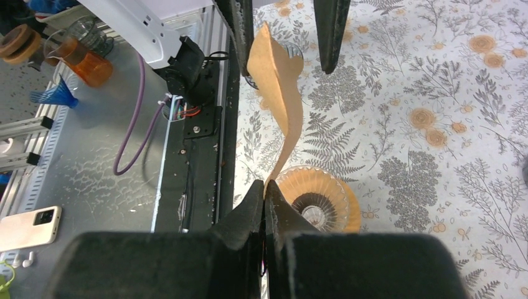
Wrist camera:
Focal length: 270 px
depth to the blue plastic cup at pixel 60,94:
680 mm
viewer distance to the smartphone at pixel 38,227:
581 mm
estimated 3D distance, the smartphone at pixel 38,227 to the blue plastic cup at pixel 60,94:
326 mm
